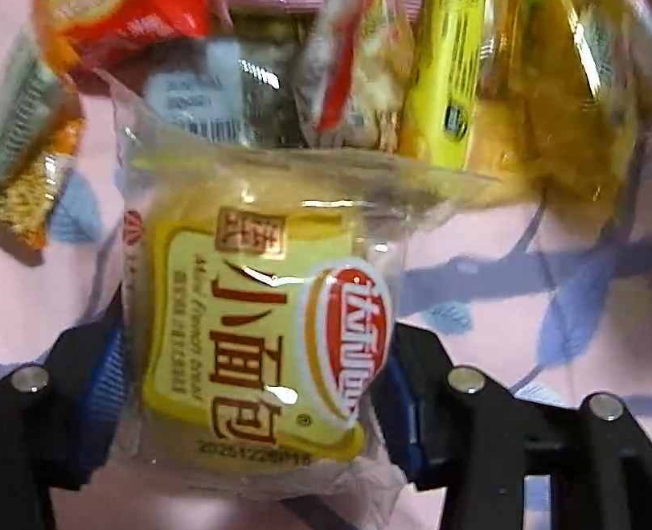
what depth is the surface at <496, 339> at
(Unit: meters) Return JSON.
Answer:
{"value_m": 0.177}
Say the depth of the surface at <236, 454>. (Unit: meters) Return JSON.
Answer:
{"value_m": 0.086}
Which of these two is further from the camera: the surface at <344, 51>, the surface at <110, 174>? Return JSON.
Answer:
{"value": "surface at <110, 174>"}
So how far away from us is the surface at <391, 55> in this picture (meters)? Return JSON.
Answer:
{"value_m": 0.147}
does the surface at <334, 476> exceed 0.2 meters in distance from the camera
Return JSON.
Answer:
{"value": false}
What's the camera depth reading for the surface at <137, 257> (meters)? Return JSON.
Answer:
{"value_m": 0.086}
